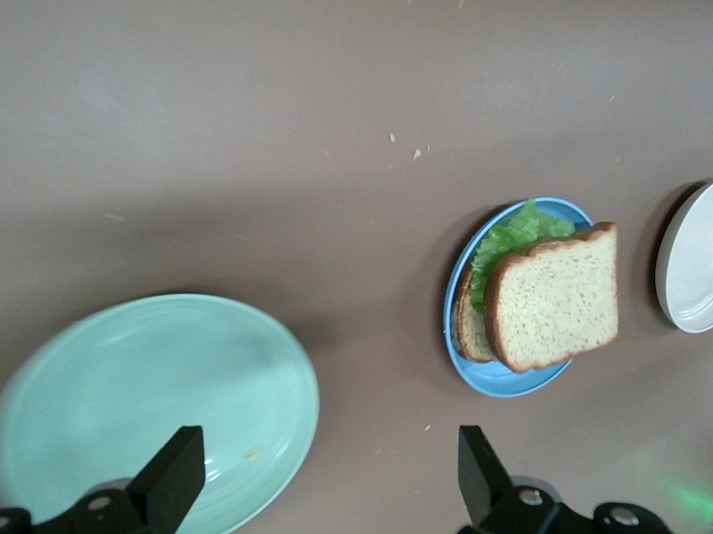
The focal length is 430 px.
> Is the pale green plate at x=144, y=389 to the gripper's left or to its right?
left
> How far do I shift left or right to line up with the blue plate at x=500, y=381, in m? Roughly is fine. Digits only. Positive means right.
0.15
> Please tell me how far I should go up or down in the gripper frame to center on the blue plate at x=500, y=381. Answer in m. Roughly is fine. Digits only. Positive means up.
-0.07
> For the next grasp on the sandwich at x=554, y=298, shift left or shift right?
right
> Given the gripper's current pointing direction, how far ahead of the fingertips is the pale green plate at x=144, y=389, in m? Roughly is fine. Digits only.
0.13
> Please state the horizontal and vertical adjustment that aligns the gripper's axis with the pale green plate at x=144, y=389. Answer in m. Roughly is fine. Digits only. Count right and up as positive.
[-0.14, -0.03]
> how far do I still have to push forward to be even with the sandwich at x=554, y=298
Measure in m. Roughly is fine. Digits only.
0.21
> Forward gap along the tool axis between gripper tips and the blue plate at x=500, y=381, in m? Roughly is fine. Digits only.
0.26
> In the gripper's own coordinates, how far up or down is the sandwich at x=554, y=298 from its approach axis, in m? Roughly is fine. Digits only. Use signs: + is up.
0.02
